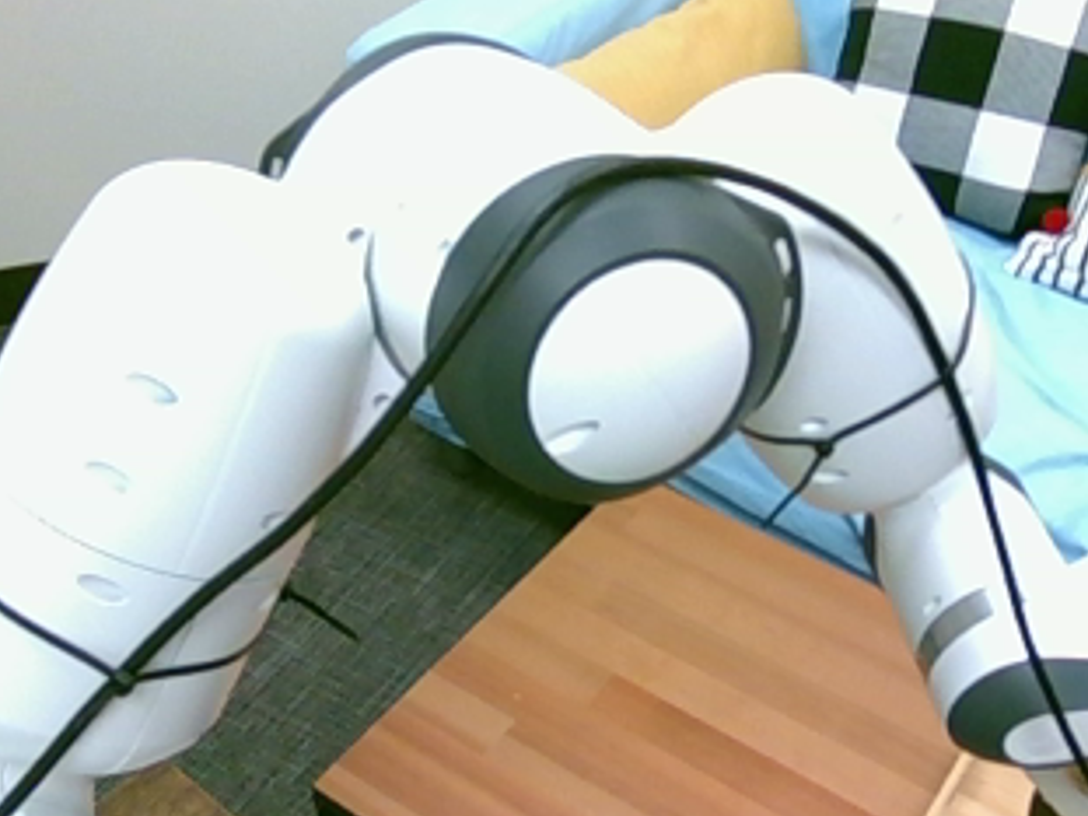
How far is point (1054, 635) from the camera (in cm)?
71.3
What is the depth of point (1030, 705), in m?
0.710
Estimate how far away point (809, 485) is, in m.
0.576
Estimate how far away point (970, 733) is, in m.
0.735
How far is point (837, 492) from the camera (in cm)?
57.2
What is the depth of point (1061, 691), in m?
0.707
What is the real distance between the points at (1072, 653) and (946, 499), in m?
0.175
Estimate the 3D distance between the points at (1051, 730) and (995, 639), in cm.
5.5
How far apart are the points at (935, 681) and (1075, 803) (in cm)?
19.8
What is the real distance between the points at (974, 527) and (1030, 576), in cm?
4.4
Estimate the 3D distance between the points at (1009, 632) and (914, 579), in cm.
7.1
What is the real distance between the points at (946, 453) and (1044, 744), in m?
0.238
